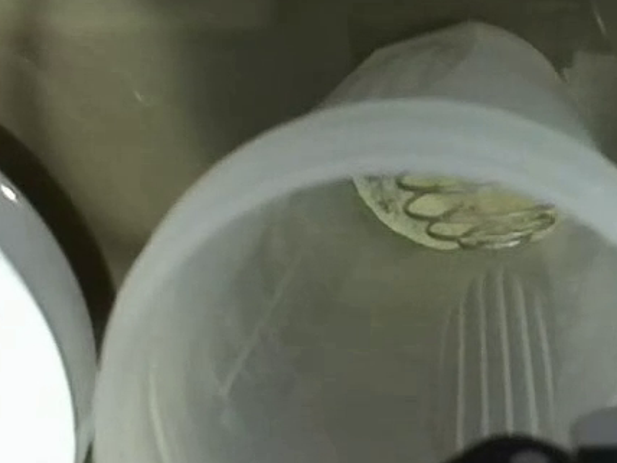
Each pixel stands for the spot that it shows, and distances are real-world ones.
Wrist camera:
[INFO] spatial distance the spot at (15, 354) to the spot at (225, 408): 10.5 cm
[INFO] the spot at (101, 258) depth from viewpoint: 34.5 cm
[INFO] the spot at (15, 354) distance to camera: 28.5 cm
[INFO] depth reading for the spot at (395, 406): 22.6 cm
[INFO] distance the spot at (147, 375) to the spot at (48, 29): 17.7 cm
